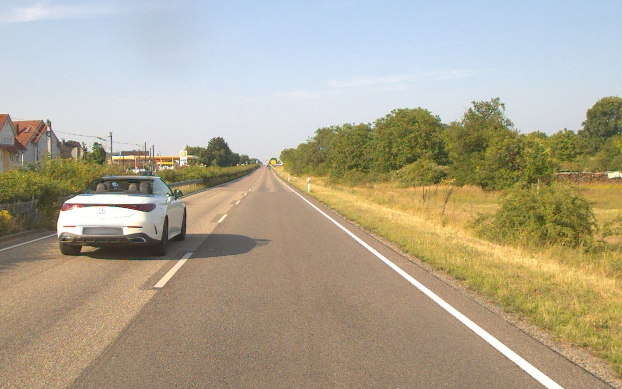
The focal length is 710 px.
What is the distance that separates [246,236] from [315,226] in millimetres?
3470

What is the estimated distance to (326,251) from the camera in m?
13.6

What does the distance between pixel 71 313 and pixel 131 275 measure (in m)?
2.82

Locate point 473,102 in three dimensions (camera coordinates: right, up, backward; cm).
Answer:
(1306, 706, -5716)

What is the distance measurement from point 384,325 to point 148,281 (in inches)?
155

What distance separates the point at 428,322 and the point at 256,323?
5.77 ft

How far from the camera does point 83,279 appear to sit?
975 cm

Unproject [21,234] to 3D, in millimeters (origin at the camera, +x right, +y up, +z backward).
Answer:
(-6328, -836, -15247)

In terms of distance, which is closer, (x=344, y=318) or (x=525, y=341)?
(x=525, y=341)

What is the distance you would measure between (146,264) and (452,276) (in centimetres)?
487

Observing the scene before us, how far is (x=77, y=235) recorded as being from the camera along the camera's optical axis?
1060 cm

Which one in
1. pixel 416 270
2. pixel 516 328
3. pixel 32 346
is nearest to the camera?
pixel 32 346

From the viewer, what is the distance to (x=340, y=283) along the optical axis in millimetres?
9794

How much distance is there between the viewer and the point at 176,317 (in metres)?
7.38

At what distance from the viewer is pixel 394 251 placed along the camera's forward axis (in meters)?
13.8

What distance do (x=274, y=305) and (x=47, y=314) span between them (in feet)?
8.06

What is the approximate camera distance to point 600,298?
9552mm

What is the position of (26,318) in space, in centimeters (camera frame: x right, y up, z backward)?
(-290, -121, -716)

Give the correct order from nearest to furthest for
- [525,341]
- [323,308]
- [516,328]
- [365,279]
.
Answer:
[525,341], [516,328], [323,308], [365,279]

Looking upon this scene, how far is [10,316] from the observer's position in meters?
7.29

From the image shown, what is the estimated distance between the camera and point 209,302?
8261 mm

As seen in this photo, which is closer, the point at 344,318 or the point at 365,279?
the point at 344,318

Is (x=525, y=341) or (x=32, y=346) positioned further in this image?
(x=525, y=341)
